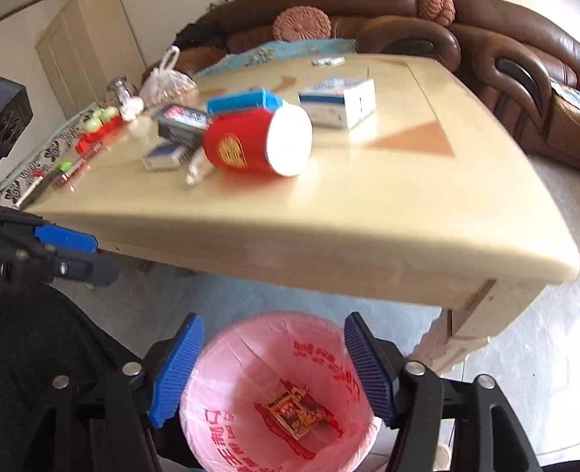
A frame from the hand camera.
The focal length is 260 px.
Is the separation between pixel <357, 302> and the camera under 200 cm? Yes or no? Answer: Yes.
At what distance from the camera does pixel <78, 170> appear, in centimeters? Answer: 45.5 cm.
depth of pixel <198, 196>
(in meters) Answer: 0.244 m.
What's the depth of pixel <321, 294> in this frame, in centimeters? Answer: 66.6 cm.
